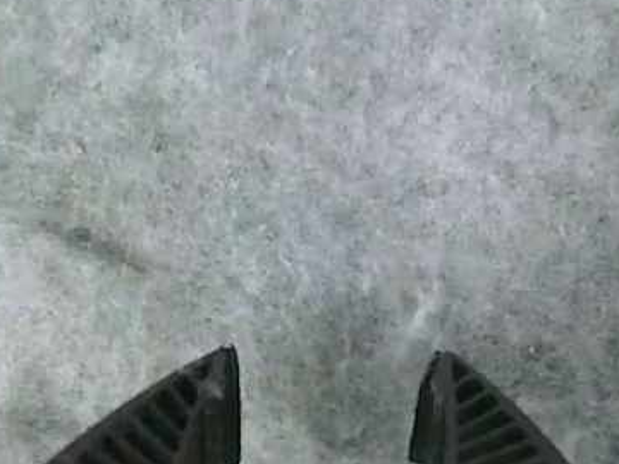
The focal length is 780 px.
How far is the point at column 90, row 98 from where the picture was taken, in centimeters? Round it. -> About 16 cm from the camera.
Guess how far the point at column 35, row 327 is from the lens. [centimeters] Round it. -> The point at column 35, row 327 sits about 15 cm away.
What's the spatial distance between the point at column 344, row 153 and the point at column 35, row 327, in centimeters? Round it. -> It comes to 7 cm.
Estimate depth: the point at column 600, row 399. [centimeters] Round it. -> I'd say 15 cm.
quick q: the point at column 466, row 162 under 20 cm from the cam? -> yes
